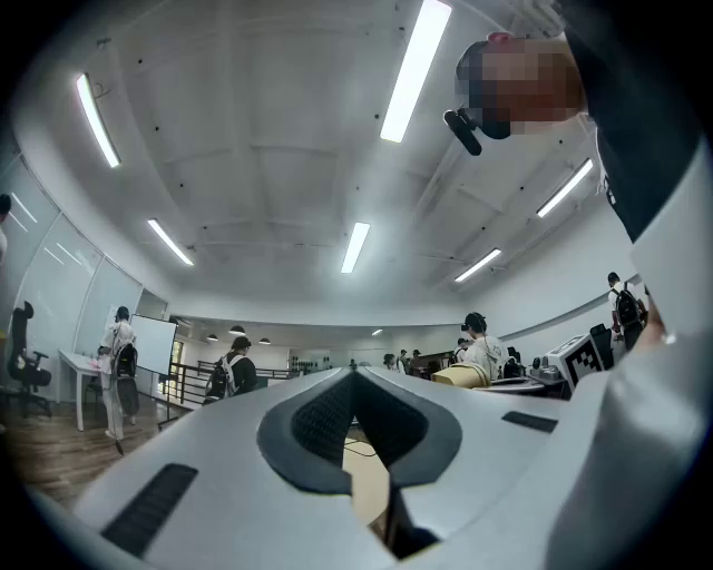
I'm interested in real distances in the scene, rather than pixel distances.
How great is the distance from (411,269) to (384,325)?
164.0 centimetres

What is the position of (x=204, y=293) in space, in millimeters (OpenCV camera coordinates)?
(-3647, 201, 3334)

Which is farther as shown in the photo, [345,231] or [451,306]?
[451,306]

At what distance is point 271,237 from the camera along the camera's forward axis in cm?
336.0

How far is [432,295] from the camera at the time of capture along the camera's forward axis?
15.568 ft

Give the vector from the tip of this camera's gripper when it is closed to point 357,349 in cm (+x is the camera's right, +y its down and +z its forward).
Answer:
(10.9, 216.1, 550.1)

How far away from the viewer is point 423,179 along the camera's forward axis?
2.281 m

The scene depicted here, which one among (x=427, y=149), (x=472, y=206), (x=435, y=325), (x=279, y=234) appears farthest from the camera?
(x=435, y=325)

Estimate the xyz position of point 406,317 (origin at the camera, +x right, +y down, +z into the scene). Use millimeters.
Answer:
(1376, 862, 4275)

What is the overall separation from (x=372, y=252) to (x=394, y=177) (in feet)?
5.885

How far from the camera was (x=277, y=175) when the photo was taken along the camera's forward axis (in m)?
2.224

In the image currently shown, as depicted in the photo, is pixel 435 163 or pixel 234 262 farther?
pixel 234 262

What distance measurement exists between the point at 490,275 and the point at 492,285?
29.4cm

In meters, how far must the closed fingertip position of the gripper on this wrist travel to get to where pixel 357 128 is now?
2.570

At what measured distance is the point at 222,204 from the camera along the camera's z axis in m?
2.473

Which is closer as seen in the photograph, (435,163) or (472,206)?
(435,163)

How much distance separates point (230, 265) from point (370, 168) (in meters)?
3.994

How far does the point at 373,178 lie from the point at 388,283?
9.317 ft

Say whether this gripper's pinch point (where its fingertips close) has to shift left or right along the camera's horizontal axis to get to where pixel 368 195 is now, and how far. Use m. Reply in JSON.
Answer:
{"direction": "right", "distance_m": 0.231}

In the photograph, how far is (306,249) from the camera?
3.742 meters

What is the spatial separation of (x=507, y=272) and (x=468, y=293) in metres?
1.403

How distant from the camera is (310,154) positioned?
1.981 metres

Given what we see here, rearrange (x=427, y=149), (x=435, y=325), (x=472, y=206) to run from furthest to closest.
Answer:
1. (x=435, y=325)
2. (x=472, y=206)
3. (x=427, y=149)

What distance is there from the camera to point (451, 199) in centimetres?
246.0

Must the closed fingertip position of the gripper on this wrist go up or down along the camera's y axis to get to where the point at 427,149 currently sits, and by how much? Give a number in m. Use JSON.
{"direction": "up", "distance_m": 1.934}

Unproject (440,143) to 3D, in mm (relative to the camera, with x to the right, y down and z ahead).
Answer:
(1182, -1939, 1738)

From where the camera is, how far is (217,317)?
3.194 m
